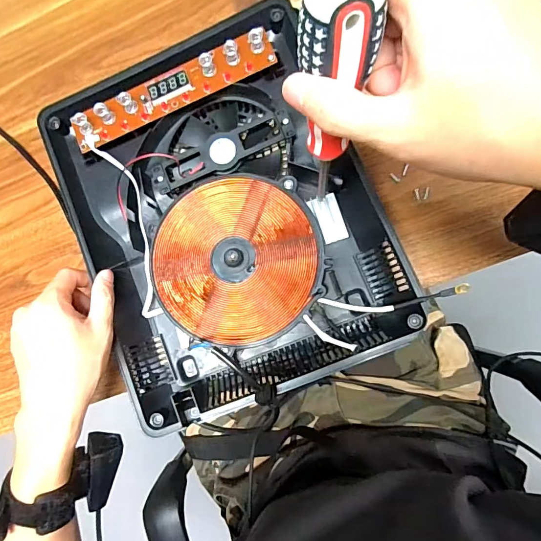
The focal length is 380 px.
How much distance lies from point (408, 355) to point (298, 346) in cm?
23.6

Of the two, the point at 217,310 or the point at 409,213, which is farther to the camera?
the point at 409,213

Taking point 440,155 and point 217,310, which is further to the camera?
point 217,310

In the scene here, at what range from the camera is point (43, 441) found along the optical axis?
286 millimetres

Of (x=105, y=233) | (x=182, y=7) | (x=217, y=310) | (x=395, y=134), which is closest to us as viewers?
(x=395, y=134)

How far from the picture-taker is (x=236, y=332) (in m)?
0.343

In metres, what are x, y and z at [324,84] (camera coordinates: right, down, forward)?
(0.023, -0.082, 0.176)

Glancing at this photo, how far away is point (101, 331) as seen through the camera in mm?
320

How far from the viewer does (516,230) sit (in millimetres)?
239

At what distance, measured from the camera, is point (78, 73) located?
17.90 inches

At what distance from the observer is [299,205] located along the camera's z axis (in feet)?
1.153

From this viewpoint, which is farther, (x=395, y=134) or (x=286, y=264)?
(x=286, y=264)

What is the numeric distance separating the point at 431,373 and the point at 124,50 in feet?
1.824

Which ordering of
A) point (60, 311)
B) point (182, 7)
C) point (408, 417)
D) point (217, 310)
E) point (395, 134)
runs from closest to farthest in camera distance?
point (395, 134) < point (60, 311) < point (217, 310) < point (182, 7) < point (408, 417)

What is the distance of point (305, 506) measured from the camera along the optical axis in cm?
37.1

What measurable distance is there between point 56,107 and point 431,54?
14.37 inches

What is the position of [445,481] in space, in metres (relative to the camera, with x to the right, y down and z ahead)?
(0.161, 0.196, 0.358)

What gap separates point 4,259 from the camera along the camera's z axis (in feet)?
1.442

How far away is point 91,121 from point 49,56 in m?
0.176

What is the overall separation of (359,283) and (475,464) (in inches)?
11.28

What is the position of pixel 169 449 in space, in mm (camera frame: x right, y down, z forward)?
(-155, 276, 570)

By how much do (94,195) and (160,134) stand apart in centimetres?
9.4

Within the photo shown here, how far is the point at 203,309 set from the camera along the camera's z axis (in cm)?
34.6
